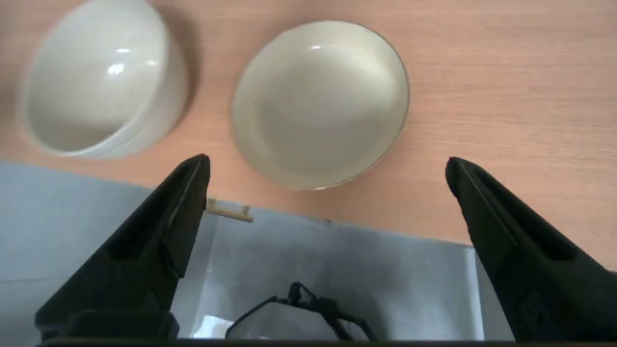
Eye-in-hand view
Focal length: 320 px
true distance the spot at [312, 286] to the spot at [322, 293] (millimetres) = 37
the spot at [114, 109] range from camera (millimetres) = 323
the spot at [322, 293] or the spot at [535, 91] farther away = spot at [322, 293]
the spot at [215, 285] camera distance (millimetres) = 1109
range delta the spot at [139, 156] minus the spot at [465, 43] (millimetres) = 45
